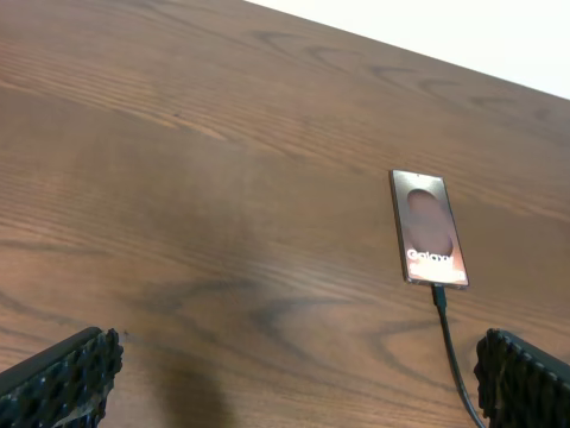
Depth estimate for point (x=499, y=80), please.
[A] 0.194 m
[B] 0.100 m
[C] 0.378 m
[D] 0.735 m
D
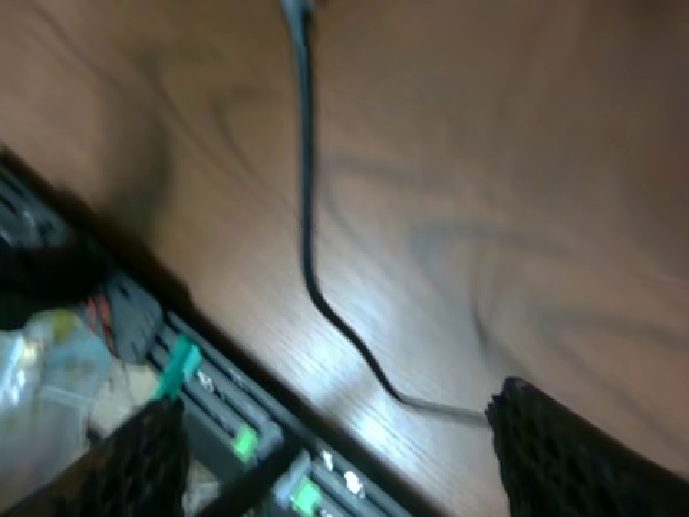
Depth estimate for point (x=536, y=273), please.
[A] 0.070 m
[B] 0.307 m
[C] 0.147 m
B
